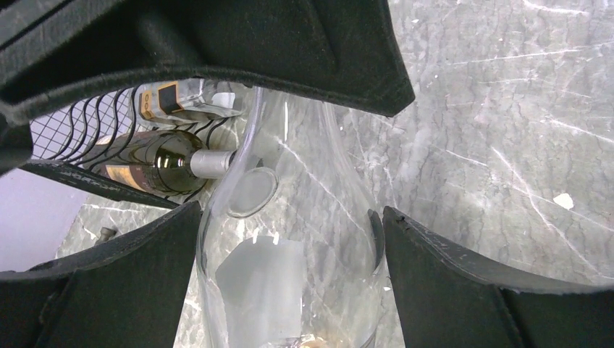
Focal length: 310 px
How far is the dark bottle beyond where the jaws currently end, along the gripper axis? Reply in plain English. Along the gripper's pointing direction, the dark bottle lies ahead of the fingertips by 13.1 cm.
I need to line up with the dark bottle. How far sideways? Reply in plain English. Compared with the fingertips, the dark bottle sits off to the side by 14.4 cm left.
